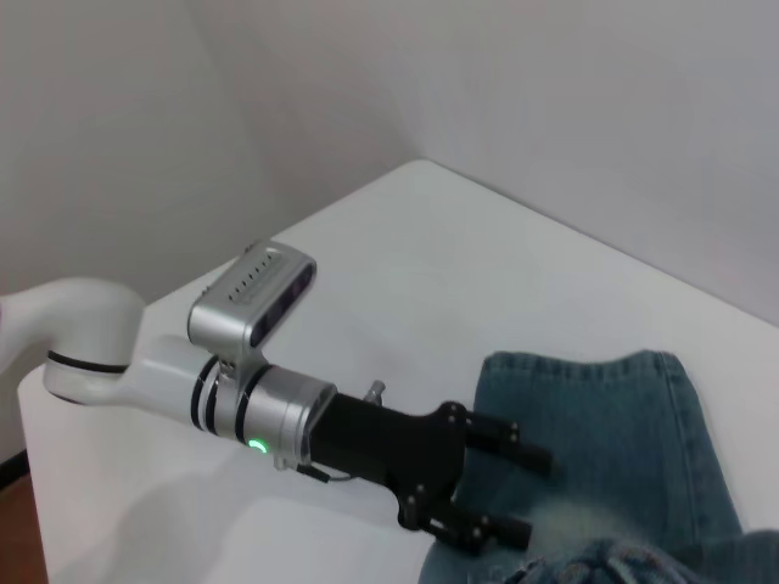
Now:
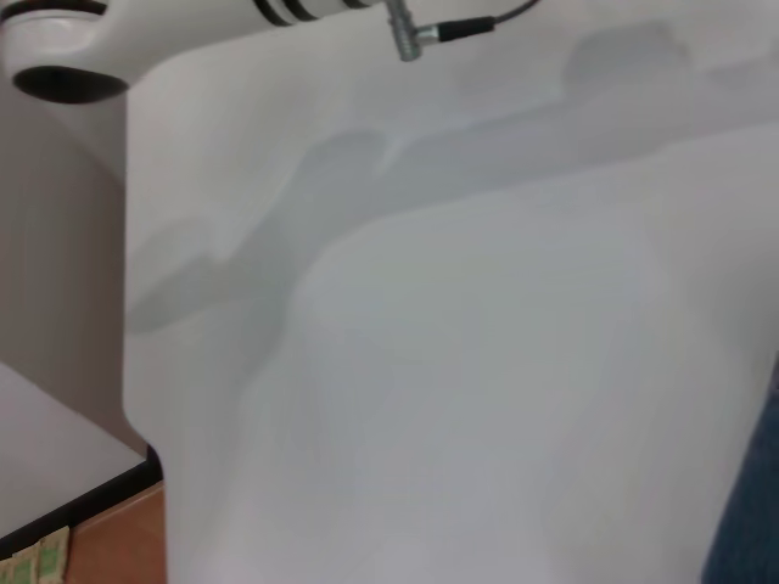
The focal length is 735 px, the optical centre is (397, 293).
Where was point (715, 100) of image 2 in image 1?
[415, 384]
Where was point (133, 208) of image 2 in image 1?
[38, 483]
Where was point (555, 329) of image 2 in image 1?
[340, 520]
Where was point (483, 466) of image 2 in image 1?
out of view
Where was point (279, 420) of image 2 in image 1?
out of view
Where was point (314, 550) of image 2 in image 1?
out of view
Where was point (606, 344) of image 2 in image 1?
[366, 524]
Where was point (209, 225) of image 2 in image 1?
[105, 488]
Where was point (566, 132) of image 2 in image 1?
hidden
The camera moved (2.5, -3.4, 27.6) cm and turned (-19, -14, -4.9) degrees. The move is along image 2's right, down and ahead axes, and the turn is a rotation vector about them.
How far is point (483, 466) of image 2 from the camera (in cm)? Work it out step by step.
In image 1: out of view, so can't triangulate
Depth by eye ≈ 29.5 cm
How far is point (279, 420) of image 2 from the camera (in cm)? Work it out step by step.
In image 1: out of view, so can't triangulate
Depth by eye ≈ 35.5 cm
